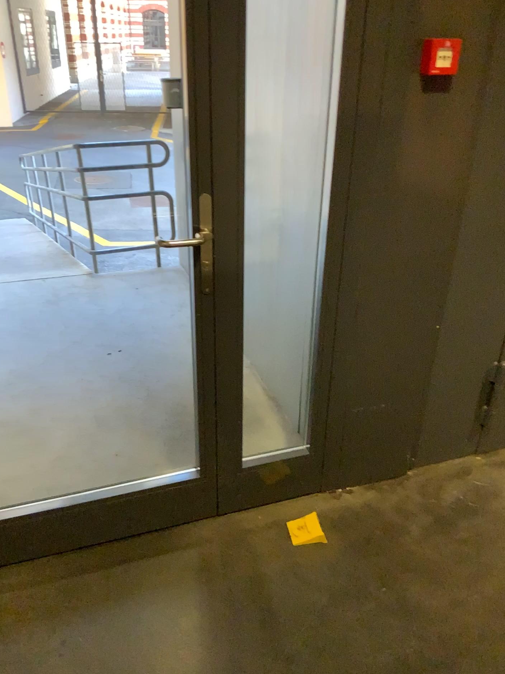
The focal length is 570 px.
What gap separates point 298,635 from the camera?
1.66 metres

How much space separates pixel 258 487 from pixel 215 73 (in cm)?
138

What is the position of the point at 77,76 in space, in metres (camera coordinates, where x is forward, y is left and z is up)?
(3.34, 1.03, 1.53)

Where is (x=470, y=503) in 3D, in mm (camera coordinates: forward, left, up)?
(2136, -812, -621)

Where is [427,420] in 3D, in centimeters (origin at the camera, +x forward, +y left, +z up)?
(224, -68, -33)

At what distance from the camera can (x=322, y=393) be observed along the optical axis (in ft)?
6.45

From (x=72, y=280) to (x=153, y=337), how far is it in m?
0.96

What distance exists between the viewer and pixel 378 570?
1859mm

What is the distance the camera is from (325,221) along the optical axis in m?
1.67

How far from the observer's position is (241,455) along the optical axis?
2037mm

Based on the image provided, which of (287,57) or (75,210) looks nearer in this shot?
(287,57)

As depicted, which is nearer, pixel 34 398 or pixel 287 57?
pixel 287 57

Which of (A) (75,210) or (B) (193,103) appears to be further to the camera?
(A) (75,210)

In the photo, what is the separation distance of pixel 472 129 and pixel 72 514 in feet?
5.67

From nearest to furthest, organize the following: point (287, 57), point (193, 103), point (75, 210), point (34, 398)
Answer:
point (193, 103) → point (287, 57) → point (34, 398) → point (75, 210)

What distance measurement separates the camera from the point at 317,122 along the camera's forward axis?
181cm

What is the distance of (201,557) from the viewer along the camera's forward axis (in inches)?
74.3

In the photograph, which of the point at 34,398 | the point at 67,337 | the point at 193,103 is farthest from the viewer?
the point at 67,337

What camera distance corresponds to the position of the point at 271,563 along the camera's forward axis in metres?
1.88

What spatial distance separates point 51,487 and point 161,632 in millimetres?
773

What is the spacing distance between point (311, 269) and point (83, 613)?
4.33 ft

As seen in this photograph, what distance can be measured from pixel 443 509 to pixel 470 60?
4.94 feet

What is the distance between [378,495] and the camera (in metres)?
2.17
